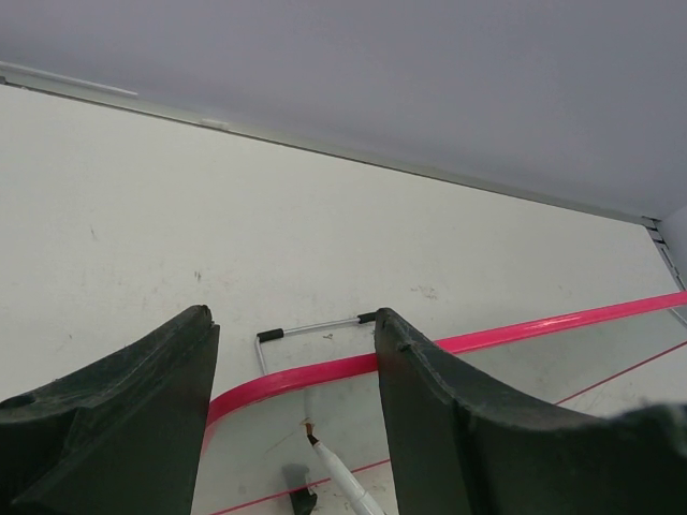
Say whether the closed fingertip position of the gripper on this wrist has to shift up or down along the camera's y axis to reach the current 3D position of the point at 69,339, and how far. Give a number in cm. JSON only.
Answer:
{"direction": "down", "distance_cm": 5.6}

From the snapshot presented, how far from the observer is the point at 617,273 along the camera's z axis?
2.572ft

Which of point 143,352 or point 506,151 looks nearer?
point 143,352

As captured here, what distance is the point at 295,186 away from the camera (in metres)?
0.61

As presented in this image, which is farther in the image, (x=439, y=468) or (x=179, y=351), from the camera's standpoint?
(x=179, y=351)

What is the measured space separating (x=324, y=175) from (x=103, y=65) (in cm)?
31.4

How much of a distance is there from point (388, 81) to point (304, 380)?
552 mm

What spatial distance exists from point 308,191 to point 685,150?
0.62 metres

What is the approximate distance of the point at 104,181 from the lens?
0.50 meters

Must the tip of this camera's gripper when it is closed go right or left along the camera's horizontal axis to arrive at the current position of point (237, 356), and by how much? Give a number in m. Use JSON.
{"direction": "left", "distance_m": 0.089}

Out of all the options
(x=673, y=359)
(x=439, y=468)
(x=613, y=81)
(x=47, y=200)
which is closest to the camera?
(x=439, y=468)

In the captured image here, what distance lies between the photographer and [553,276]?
28.18 inches

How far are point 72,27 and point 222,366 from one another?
43.0 cm

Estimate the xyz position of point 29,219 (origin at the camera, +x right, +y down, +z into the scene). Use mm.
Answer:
(-319, -39, 446)

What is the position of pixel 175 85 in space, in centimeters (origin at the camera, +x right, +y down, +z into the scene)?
(-22.1, -22.6, 59.4)

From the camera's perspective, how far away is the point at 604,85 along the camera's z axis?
0.66m

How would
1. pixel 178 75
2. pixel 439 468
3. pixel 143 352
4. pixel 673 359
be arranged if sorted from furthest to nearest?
pixel 673 359 > pixel 178 75 > pixel 143 352 > pixel 439 468

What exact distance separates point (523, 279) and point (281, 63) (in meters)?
0.45

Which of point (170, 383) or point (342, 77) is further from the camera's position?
point (342, 77)

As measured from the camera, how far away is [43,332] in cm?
39.5

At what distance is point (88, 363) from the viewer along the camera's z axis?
0.40 meters

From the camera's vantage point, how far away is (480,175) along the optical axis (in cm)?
79.3

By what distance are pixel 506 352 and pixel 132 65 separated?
569mm

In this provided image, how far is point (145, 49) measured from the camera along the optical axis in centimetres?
54.9

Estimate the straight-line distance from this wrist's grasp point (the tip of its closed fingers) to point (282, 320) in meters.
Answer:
0.36

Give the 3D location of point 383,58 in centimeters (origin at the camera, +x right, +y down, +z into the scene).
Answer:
(5.0, -25.1, 59.3)

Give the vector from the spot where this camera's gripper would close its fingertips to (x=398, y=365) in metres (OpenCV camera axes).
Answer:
(0.029, 0.006, -0.042)
